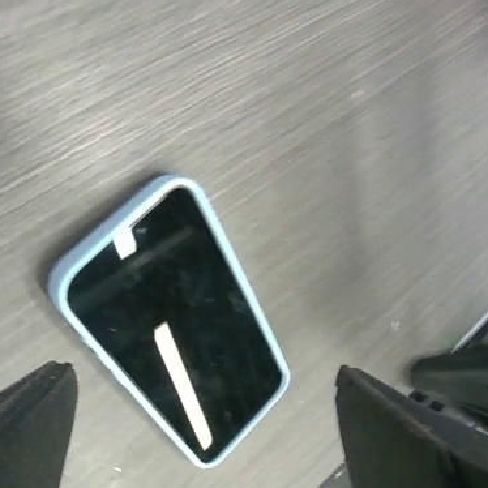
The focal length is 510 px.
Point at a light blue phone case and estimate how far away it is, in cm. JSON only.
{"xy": [82, 253], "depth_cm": 20.4}
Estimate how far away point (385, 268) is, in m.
0.374
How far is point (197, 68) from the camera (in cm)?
22.2
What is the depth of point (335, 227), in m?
0.321
